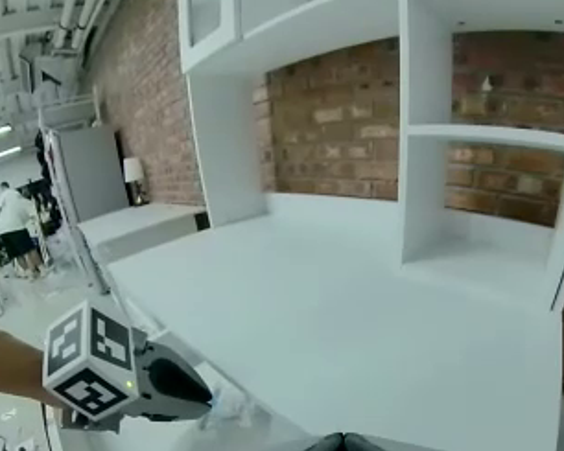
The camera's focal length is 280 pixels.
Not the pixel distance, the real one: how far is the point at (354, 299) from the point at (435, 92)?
Approx. 43.0 centimetres.

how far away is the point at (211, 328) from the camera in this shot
Approx. 40.0 centimetres.

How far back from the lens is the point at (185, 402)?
Approx. 28.7 centimetres.

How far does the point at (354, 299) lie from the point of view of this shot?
Approx. 41.5 centimetres.

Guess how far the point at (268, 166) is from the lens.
Approx. 119.8 centimetres.

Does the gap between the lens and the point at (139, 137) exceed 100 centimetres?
Yes.

